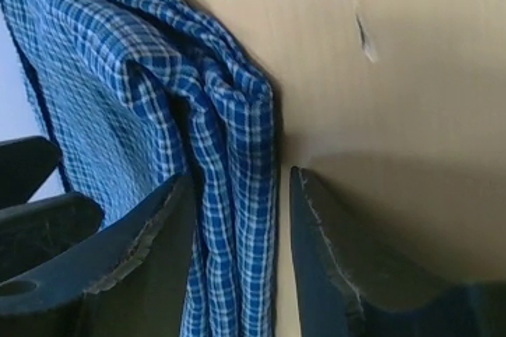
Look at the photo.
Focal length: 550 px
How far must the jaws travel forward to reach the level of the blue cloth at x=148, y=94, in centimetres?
around 2.9 cm

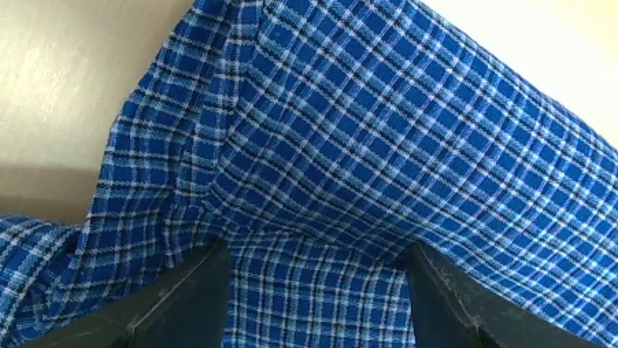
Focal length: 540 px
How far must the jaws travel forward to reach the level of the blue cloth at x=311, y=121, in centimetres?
around 1.8 cm

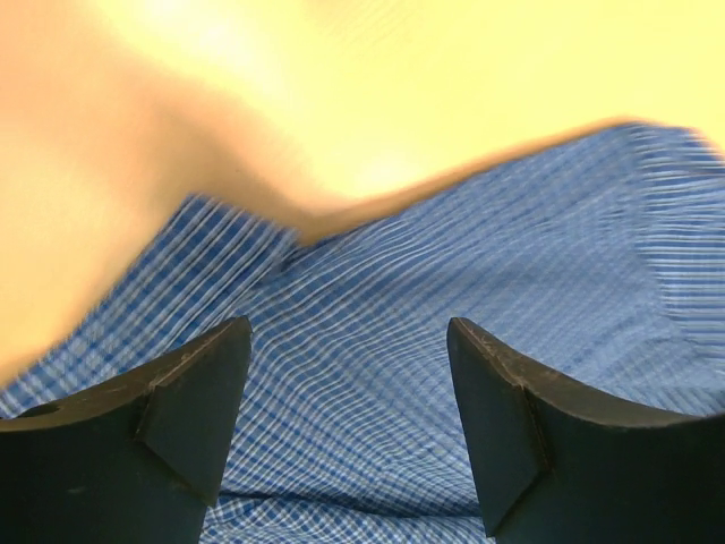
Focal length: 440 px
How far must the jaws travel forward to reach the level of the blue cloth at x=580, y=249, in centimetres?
around 8.7 cm

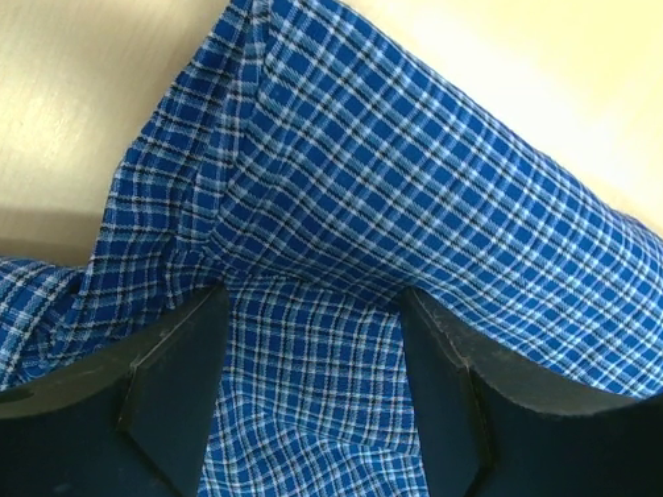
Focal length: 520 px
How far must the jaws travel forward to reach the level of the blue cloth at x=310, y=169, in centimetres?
around 1.6 cm

